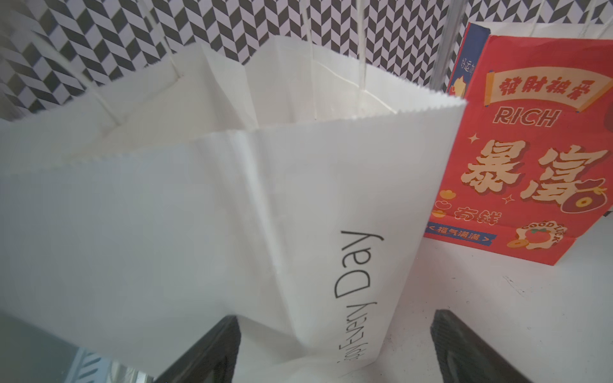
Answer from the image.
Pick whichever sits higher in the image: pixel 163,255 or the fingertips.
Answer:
pixel 163,255
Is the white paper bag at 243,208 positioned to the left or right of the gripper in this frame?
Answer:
left
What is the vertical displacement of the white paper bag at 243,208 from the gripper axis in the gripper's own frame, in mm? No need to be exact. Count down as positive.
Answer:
-56
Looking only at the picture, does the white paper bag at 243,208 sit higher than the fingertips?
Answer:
yes
